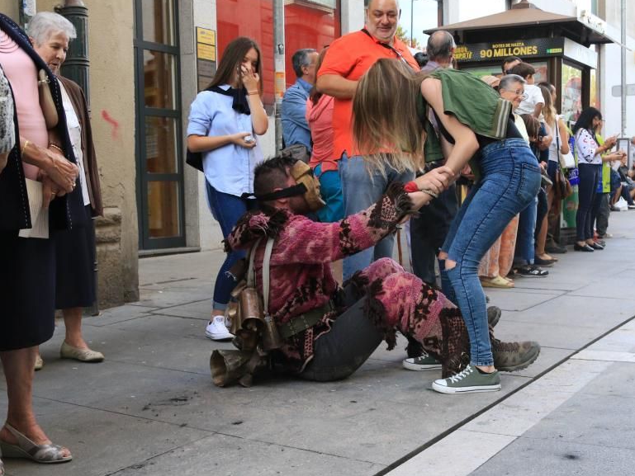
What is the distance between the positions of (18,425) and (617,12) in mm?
32477

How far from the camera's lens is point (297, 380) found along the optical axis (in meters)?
4.28

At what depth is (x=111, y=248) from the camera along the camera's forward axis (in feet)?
21.0

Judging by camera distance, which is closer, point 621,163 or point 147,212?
point 147,212

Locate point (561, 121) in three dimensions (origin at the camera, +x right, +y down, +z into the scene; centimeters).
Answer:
(254, -121, 912)

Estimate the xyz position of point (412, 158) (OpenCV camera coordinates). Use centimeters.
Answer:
(45, -37, 410)

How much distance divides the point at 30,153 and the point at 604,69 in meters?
28.1

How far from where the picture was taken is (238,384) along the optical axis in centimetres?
420

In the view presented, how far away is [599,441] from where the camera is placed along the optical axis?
131 inches

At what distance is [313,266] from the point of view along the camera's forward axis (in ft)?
13.5

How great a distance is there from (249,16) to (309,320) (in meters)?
8.43

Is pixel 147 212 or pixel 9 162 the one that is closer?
pixel 9 162

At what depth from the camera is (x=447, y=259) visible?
160 inches

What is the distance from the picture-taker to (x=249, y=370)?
413 centimetres

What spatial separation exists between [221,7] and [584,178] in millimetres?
5005

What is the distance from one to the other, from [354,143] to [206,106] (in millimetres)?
1557

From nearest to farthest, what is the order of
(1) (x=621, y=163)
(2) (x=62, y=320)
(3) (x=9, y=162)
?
1. (3) (x=9, y=162)
2. (2) (x=62, y=320)
3. (1) (x=621, y=163)

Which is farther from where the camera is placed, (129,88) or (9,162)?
(129,88)

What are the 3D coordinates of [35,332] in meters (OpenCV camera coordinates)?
(-0.97, 0.33, 3.00)

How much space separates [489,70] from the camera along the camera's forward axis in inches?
412

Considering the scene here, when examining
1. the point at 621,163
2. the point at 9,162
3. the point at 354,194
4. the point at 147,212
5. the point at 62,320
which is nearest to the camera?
the point at 9,162

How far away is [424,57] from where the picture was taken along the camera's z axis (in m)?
7.48

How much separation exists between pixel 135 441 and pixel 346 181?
83.2 inches
